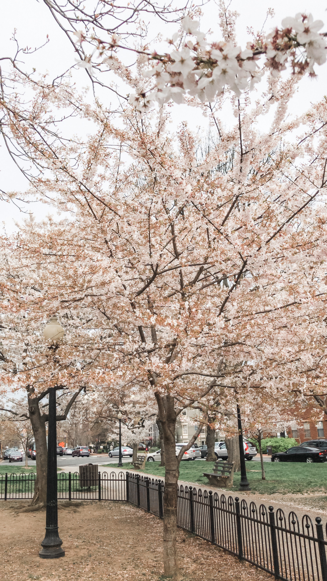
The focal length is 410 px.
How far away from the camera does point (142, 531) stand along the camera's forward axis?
8641 millimetres

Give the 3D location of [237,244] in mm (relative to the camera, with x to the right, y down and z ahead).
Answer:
(936, -575, 5184)

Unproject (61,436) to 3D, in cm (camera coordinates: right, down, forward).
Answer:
(-1787, 2552, 7212)

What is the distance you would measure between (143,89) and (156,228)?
203 centimetres

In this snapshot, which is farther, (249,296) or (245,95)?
(249,296)

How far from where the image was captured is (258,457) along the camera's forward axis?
37.0 metres

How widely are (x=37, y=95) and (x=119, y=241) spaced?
2281 mm

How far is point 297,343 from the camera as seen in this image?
7.01 meters

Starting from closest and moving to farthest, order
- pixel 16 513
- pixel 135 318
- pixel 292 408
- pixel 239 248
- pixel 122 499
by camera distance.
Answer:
pixel 239 248 < pixel 135 318 < pixel 292 408 < pixel 16 513 < pixel 122 499

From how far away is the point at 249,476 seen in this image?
18453 millimetres

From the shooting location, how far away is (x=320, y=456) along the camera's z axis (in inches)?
1026

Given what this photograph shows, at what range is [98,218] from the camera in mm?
6336

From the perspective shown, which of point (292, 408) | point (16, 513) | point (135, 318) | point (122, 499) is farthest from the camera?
point (122, 499)

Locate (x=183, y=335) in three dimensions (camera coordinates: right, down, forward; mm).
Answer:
(254, 560, 5121)

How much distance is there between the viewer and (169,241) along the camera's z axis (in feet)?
20.1

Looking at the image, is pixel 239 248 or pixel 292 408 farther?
pixel 292 408

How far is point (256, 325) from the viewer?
5641 millimetres

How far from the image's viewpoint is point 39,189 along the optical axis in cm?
608

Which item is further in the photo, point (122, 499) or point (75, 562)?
point (122, 499)

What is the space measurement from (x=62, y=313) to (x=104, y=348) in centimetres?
125

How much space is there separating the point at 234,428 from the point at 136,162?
4.84m

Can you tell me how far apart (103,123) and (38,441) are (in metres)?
9.77

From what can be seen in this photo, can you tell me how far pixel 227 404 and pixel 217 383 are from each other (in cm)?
72
